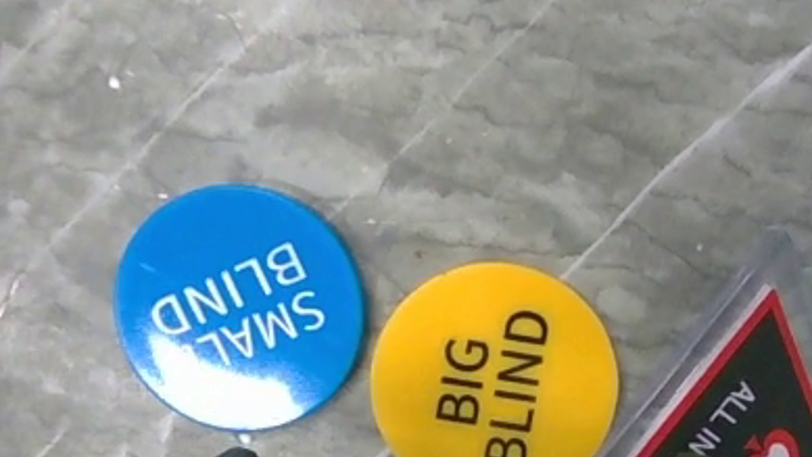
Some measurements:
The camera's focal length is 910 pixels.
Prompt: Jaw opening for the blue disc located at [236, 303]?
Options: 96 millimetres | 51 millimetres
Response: 51 millimetres

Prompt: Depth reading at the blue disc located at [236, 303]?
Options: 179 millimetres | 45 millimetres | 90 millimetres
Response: 179 millimetres

